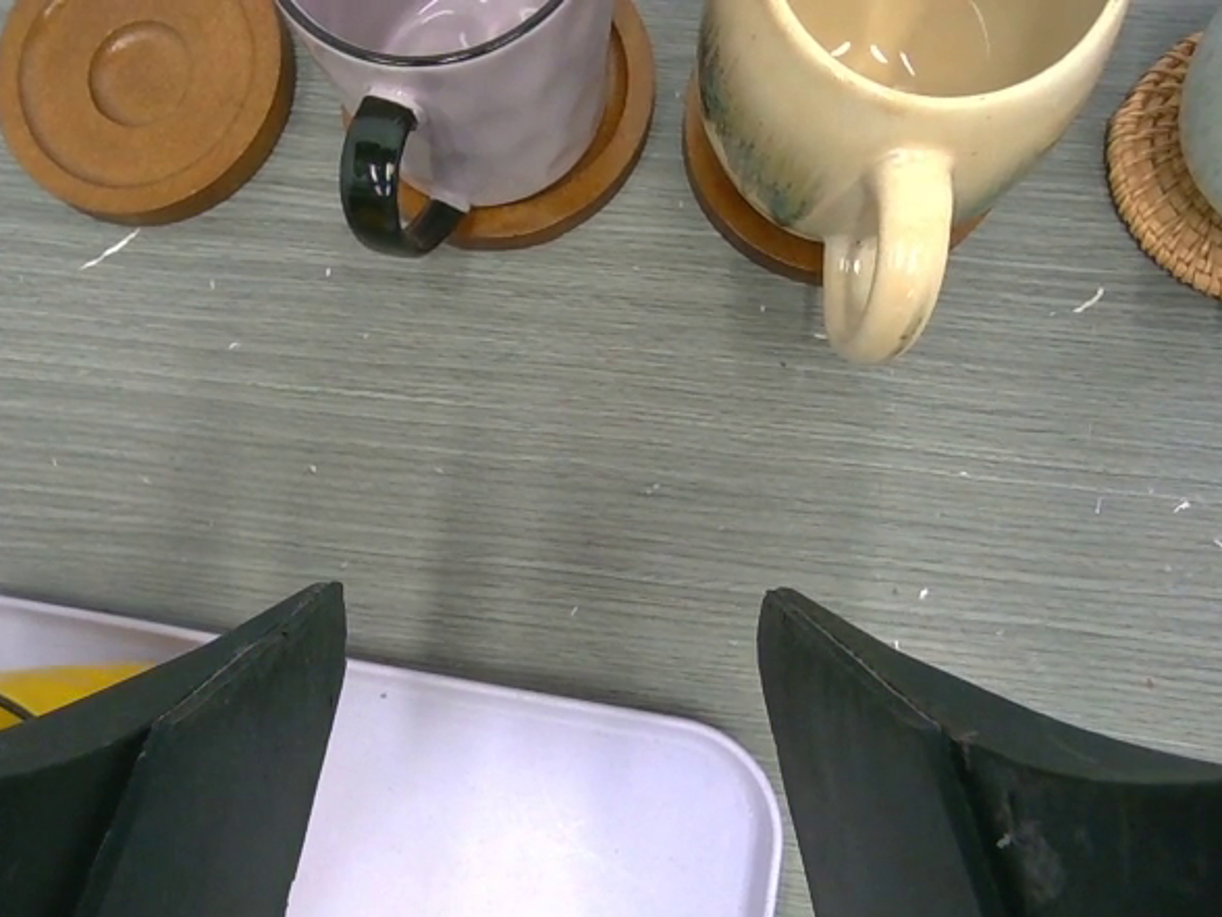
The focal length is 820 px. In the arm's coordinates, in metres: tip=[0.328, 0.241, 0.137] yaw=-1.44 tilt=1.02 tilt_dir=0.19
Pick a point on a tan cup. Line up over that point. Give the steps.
Tan cup: pixel (869, 123)
Going straight down, the gripper lands at: (588, 616)
Offset right in the image ≈ 0.071 m
Offset up in the image ≈ 0.112 m
Image right, in the arm's axes = (cos(yaw), sin(yaw)) = (cos(-1.44), sin(-1.44)) = (0.130, -0.991)
Image up, in the arm's axes = (-sin(yaw), cos(yaw)) = (0.991, 0.130)
Move = offset right × image right + offset up × image up = 0.071 × (0.130, -0.991) + 0.112 × (0.991, 0.130) = (0.120, -0.056) m
Target = tip + move = (0.328, 0.241) + (0.120, -0.056) = (0.448, 0.185) m
Length of the move = √(0.120² + (-0.056)²) = 0.132 m
Already lined up (within 0.02 m)? 0.132 ≥ 0.02, so no
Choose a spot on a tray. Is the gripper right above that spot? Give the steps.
Tray: pixel (514, 843)
Going straight down, the gripper lands at: (588, 616)
Offset right in the image ≈ -0.024 m
Offset up in the image ≈ -0.073 m
Image right, in the arm's axes = (cos(yaw), sin(yaw)) = (cos(-1.44), sin(-1.44)) = (0.130, -0.991)
Image up, in the arm's axes = (-sin(yaw), cos(yaw)) = (0.991, 0.130)
Move = offset right × image right + offset up × image up = -0.024 × (0.130, -0.991) + (-0.073) × (0.991, 0.130) = (-0.075, 0.014) m
Target = tip + move = (0.328, 0.241) + (-0.075, 0.014) = (0.253, 0.255) m
Length of the move = √((-0.075)² + 0.014²) = 0.076 m
Lined up (within 0.02 m)? 0.076 ≥ 0.02, so no
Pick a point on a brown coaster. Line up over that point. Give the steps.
Brown coaster: pixel (144, 109)
Going straight down, the gripper lands at: (588, 616)
Offset right in the image ≈ -0.161 m
Offset up in the image ≈ 0.183 m
Image right, in the arm's axes = (cos(yaw), sin(yaw)) = (cos(-1.44), sin(-1.44)) = (0.130, -0.991)
Image up, in the arm's axes = (-sin(yaw), cos(yaw)) = (0.991, 0.130)
Move = offset right × image right + offset up × image up = -0.161 × (0.130, -0.991) + 0.183 × (0.991, 0.130) = (0.160, 0.183) m
Target = tip + move = (0.328, 0.241) + (0.160, 0.183) = (0.488, 0.424) m
Length of the move = √(0.160² + 0.183²) = 0.243 m
Already lined up (within 0.02 m)? 0.243 ≥ 0.02, so no
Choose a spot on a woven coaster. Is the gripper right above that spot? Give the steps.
Woven coaster: pixel (1164, 208)
Going straight down, the gripper lands at: (588, 616)
Offset right in the image ≈ 0.189 m
Offset up in the image ≈ 0.131 m
Image right, in the arm's axes = (cos(yaw), sin(yaw)) = (cos(-1.44), sin(-1.44)) = (0.130, -0.991)
Image up, in the arm's axes = (-sin(yaw), cos(yaw)) = (0.991, 0.130)
Move = offset right × image right + offset up × image up = 0.189 × (0.130, -0.991) + 0.131 × (0.991, 0.130) = (0.154, -0.170) m
Target = tip + move = (0.328, 0.241) + (0.154, -0.170) = (0.482, 0.071) m
Length of the move = √(0.154² + (-0.170)²) = 0.229 m
Lined up (within 0.02 m)? 0.229 ≥ 0.02, so no
